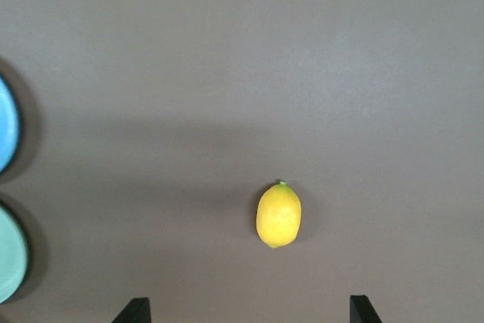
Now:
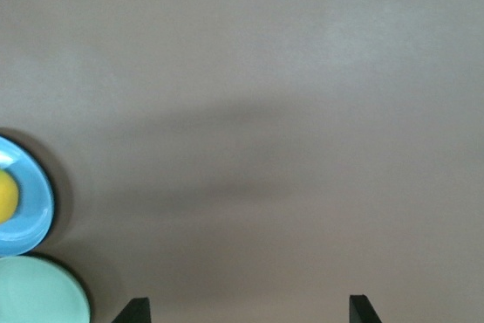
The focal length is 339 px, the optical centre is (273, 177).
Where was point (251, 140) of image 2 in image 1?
[241, 123]
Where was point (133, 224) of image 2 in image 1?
[99, 183]
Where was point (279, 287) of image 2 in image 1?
[234, 278]
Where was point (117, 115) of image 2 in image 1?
[110, 66]
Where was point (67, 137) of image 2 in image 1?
[51, 76]
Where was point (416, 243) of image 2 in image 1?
[376, 258]
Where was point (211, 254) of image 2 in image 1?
[173, 230]
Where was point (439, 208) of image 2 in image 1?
[404, 227]
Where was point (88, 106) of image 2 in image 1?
[82, 50]
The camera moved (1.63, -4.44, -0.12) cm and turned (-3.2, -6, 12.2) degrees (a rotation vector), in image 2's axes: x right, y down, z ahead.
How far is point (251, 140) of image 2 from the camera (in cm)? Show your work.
Same point in image 1: (241, 123)
Lens distortion: small
Without the rotation = (241, 123) rotated by (3.2, 6, -12.2) degrees = (263, 108)
Shift in y = 108 − 140 = -32 px
Pixels from centre = 108 − 177 = -69 px
Depth = (focal length × move down − pixels from centre × move ahead) / shift = (339 × (-4.44) − (-69) × (-0.12)) / (-32) = (-1505.16 − 8.28) / (-32) = -1513.44 / (-32) = 47.3 cm
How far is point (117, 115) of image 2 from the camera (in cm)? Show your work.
Same point in image 1: (110, 66)
Lens distortion: small
Without the rotation = (110, 66) rotated by (3.2, 6, -12.2) degrees = (128, 83)
Shift in y = 83 − 115 = -32 px
Pixels from centre = 83 − 177 = -94 px
Depth = (focal length × move down − pixels from centre × move ahead) / shift = (339 × (-4.44) − (-94) × (-0.12)) / (-32) = (-1505.16 − 11.28) / (-32) = -1516.44 / (-32) = 47.4 cm
